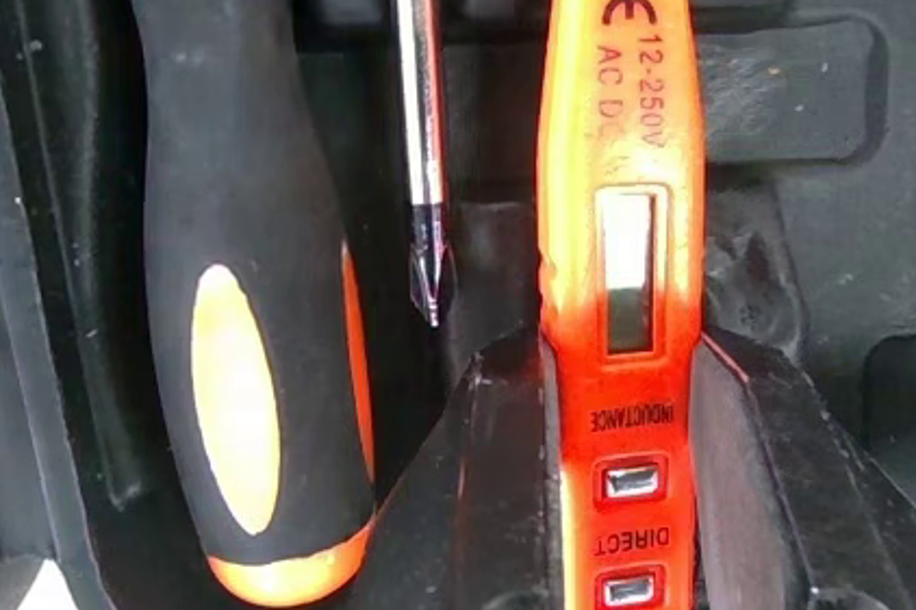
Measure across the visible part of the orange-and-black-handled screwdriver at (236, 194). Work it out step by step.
Real size ≈ 1.9 cm
Edges: (146, 205), (331, 183)
Size in the image = sqrt((331 - 146)^2 + (205 - 183)^2) = 186 px
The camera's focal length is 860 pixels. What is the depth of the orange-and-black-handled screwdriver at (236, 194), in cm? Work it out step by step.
Distance = focal length * real size / size in the image = 860 * 1.9 / 186 = 8.8 cm
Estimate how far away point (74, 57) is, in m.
0.09
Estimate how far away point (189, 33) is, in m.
0.09
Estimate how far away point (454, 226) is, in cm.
10.1
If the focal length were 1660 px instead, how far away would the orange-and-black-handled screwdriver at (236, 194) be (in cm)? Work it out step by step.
Distance = focal length * real size / size in the image = 1660 * 1.9 / 186 = 17.0 cm
